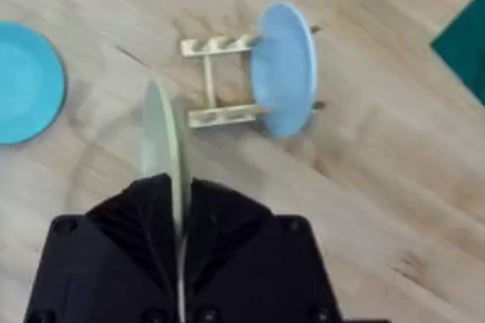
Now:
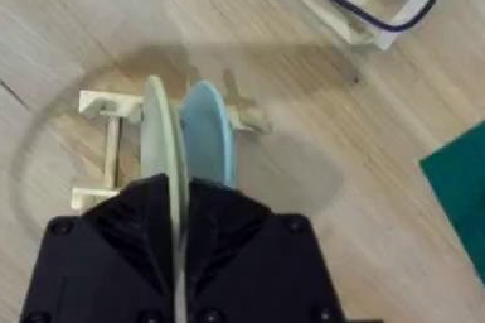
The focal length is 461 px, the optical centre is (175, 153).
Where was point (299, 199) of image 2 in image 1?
[348, 93]
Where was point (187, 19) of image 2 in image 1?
out of view
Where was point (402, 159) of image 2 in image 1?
[417, 46]
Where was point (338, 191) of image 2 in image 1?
[376, 78]
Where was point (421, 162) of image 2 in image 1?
[431, 44]
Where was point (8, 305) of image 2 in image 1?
hidden
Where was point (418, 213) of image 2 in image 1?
[439, 83]
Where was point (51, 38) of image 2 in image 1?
[151, 13]
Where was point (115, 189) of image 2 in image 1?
[218, 108]
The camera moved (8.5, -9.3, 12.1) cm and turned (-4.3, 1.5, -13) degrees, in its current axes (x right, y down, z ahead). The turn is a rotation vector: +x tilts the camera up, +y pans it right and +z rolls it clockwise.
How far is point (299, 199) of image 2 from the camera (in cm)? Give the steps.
Same point in image 1: (348, 93)
Lens distortion: small
Without the rotation = (348, 93) rotated by (4.3, -1.5, 13) degrees = (349, 98)
Shift in y = 98 - 199 = -101 px
Pixels from centre = 98 - 153 = -55 px
Depth = (focal length * move down - pixels from centre * move ahead) / shift = (461 * (-9.3) - (-55) * 12.1) / (-101) = (-4287.3 - (-665.5)) / (-101) = -3621.8 / (-101) = 35.9 cm
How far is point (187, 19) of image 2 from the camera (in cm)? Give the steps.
Same point in image 1: out of view, so can't triangulate
Depth by eye ≈ 31.9 cm
